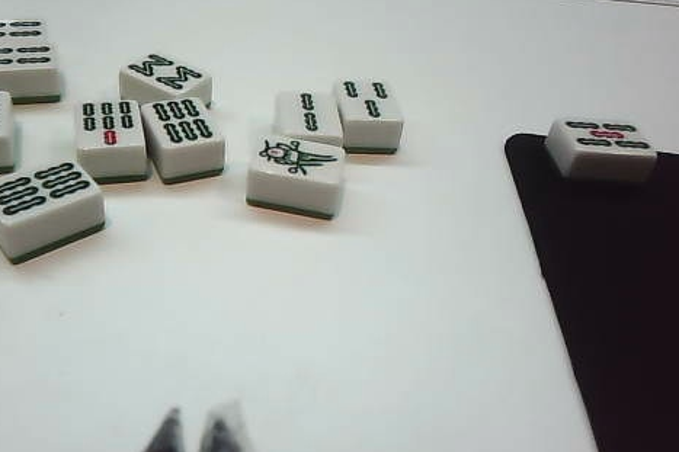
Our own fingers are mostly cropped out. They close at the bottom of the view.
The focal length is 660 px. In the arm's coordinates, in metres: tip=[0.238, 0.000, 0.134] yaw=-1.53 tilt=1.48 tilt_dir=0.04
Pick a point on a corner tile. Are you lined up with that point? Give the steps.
Corner tile: at (604, 147)
Where the gripper would land if lowered straight down: below the picture
Error right in the picture ≈ 0.185 m
Error up in the picture ≈ 0.233 m
Picture right, in the arm's axes = (cos(yaw), sin(yaw)) = (cos(-1.53), sin(-1.53)) = (0.041, -0.999)
Picture up, in the arm's axes = (-sin(yaw), cos(yaw)) = (0.999, 0.041)
Move = error right * picture right + error up * picture up = 0.185 * (0.041, -0.999) + 0.233 * (0.999, 0.041) = (0.240, -0.175) m
Goal = tip + move = (0.238, 0.000) + (0.240, -0.175) = (0.478, -0.175) m
Length of the move = sqrt(0.240^2 + (-0.175)^2) = 0.297 m
Lined up (within 0.02 m)? 0.297 >= 0.02, so no
